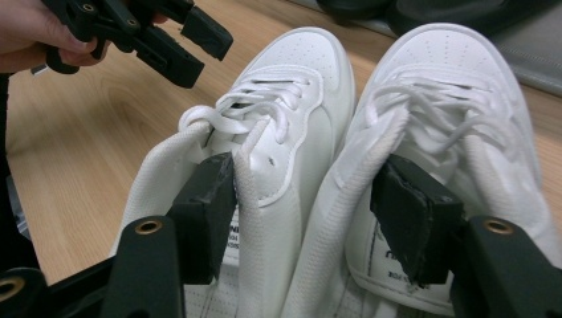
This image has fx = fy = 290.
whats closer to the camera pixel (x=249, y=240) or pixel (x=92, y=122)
pixel (x=249, y=240)
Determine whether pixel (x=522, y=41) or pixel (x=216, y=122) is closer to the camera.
pixel (x=216, y=122)
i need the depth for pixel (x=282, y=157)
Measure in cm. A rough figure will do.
10
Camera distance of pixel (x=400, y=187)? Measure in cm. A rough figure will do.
8
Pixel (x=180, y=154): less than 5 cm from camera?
Nope.
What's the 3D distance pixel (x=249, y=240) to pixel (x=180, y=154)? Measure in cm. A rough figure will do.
5
